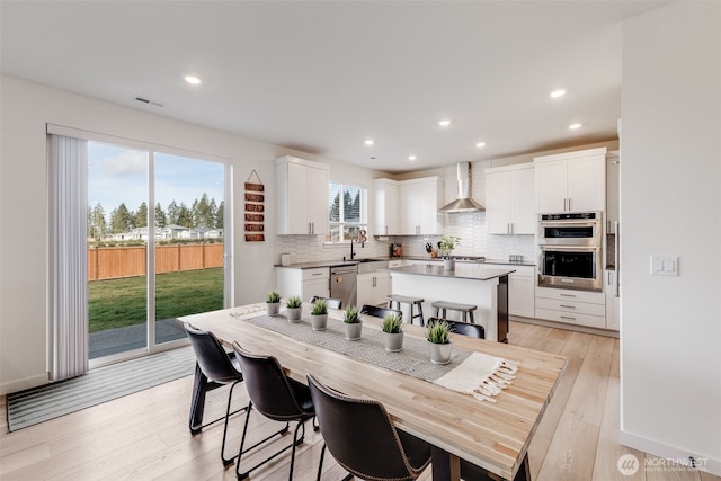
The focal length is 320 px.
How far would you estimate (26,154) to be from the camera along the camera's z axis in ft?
9.20

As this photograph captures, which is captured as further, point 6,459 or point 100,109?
point 100,109

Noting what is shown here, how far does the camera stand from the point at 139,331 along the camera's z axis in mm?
4219

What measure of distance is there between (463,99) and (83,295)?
4.28m

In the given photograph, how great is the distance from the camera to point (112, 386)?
2.89m

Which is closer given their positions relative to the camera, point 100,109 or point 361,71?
point 361,71

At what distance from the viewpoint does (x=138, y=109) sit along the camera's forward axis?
3453 mm

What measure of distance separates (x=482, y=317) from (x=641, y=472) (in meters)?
1.79

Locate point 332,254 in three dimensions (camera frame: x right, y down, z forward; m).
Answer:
(-0.51, 0.25, 5.86)

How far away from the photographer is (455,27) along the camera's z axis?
208 centimetres

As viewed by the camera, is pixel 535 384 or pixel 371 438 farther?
pixel 535 384

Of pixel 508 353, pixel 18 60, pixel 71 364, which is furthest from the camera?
pixel 71 364

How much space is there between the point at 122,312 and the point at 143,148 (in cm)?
263

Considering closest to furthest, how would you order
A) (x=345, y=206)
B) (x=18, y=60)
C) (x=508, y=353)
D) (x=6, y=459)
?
(x=508, y=353) < (x=6, y=459) < (x=18, y=60) < (x=345, y=206)

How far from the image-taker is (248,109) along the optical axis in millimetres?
3469

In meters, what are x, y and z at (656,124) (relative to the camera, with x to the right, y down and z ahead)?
(1.78, -0.70, 1.91)

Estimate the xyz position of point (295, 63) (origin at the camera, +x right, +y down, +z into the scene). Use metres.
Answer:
(-0.52, -1.41, 2.53)

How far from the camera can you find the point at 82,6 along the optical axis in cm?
188

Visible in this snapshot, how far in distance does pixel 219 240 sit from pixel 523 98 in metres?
3.99

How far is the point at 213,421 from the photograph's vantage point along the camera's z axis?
236 centimetres

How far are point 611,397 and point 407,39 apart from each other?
3288mm

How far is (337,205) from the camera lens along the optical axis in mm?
6047

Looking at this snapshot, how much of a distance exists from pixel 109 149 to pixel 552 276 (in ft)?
19.3
